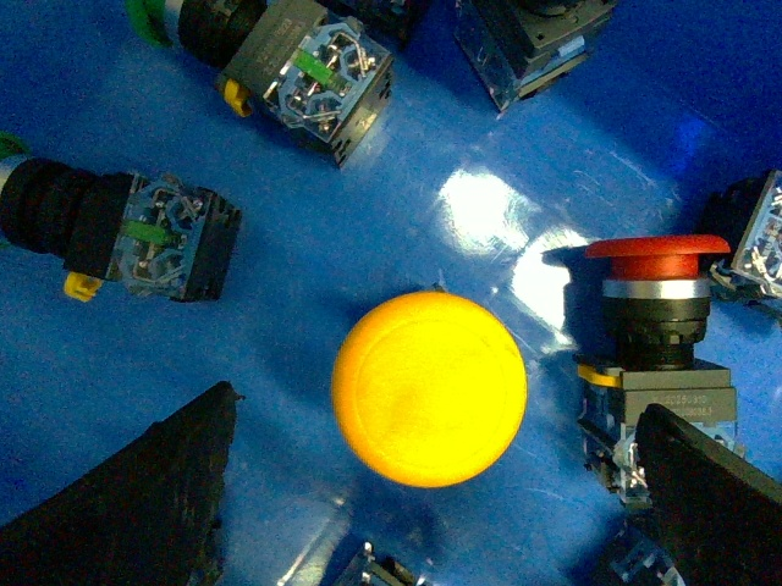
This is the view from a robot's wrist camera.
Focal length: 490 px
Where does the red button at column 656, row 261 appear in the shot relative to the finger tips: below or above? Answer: above
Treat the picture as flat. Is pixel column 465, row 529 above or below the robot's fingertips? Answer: below
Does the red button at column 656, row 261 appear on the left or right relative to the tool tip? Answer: right
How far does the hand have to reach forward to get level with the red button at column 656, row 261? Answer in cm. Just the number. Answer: 4.3
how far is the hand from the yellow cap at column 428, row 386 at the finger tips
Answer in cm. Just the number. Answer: 1.5
